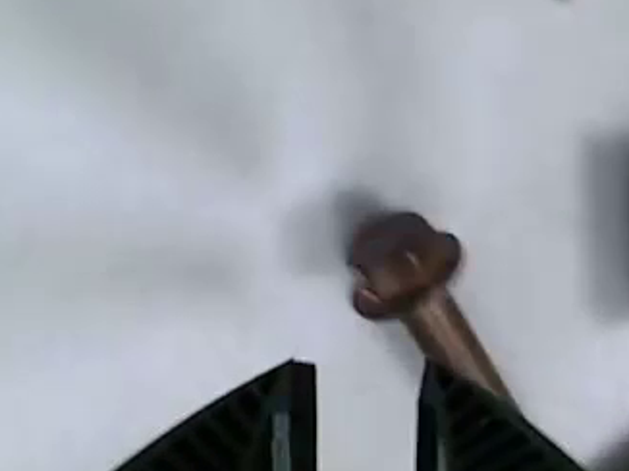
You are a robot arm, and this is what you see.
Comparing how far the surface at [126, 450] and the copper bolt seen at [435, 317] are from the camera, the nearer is the copper bolt seen at [435, 317].
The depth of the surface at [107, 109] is 6 in.
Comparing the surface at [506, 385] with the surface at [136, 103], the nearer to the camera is the surface at [136, 103].
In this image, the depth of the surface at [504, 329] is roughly 7 in.
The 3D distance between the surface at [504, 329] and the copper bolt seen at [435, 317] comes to 1 in.
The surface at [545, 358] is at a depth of 7 in.
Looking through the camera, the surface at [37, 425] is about 7 in away.
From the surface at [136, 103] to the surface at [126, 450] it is 3 in.
